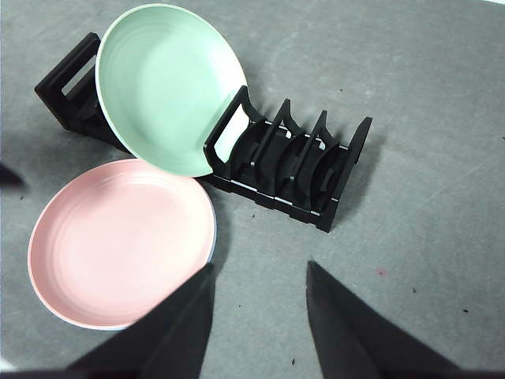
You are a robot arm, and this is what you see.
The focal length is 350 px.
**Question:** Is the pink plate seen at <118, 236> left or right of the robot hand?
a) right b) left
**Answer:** b

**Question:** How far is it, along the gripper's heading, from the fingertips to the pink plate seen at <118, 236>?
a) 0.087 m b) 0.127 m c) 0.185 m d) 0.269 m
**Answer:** d

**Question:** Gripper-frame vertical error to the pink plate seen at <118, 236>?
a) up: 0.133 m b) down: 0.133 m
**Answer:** b

